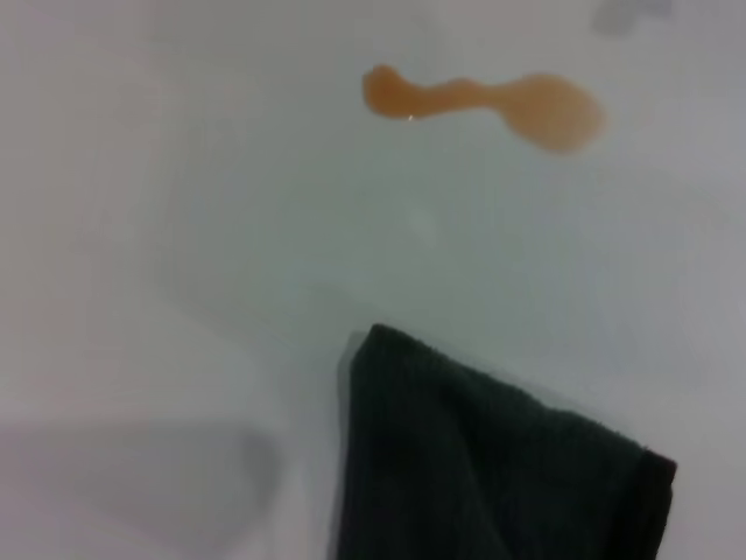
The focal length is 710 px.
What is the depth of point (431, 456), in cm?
19.9
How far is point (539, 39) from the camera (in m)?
0.276
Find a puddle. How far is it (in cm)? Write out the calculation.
Pixel: (490, 104)
Edge pixels: (363, 74), (603, 123)
Size in pixels = sqrt((603 - 363)^2 + (123 - 74)^2) = 245 px
Physical size: about 9.2 cm
Depth = focal length * physical size / size in pixels = 710 * 9.2 / 245 = 26.7 cm
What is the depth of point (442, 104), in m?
0.254
